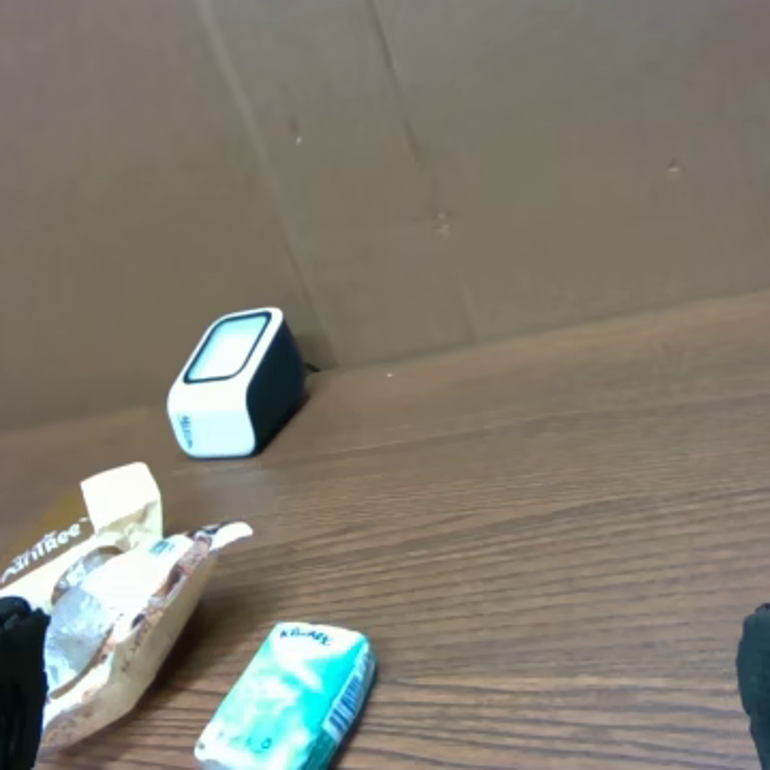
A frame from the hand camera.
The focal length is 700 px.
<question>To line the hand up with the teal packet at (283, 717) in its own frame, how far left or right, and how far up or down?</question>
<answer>Left by 5.4 cm and down by 18.1 cm</answer>
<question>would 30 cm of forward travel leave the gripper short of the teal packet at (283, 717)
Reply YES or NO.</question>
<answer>NO</answer>
